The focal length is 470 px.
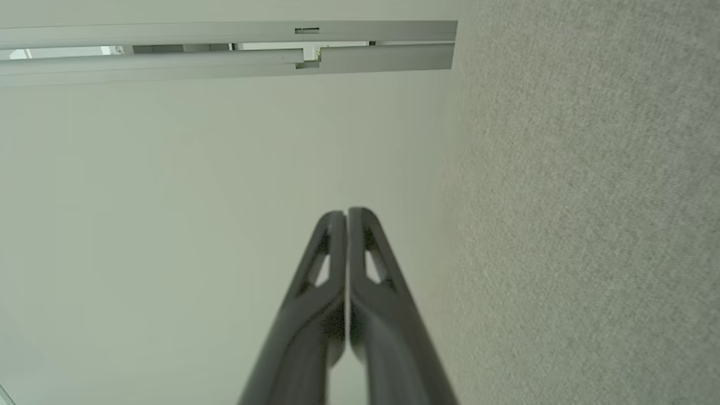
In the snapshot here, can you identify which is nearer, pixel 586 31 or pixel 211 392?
pixel 586 31

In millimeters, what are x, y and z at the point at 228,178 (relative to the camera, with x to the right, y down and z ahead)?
(-229, -41, 813)

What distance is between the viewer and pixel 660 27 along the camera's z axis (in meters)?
0.165

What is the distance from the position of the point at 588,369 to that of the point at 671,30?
0.145 metres

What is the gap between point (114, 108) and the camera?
2.345ft

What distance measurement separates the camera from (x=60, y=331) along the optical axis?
0.992 metres

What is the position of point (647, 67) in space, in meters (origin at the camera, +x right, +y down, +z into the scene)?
(0.102, -0.048, 0.172)

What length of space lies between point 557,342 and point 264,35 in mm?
582

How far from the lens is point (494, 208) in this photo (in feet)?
1.004

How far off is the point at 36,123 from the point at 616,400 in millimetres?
829

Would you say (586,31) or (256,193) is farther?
(256,193)

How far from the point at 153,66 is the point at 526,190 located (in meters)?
0.611

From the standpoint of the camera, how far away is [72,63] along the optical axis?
664mm

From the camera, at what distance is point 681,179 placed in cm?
16.1

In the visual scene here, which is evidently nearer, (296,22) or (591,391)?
(591,391)

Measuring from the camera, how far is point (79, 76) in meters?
0.678

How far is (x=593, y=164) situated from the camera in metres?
0.206

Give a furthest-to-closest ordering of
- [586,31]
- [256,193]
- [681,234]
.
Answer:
[256,193]
[586,31]
[681,234]

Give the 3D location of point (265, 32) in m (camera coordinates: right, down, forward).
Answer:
(-0.136, -0.246, 0.670)

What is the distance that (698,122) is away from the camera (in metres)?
0.153

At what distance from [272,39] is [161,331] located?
69.6cm

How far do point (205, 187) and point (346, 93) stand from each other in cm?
29.9

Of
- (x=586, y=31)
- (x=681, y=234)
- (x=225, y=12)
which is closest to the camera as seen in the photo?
(x=681, y=234)
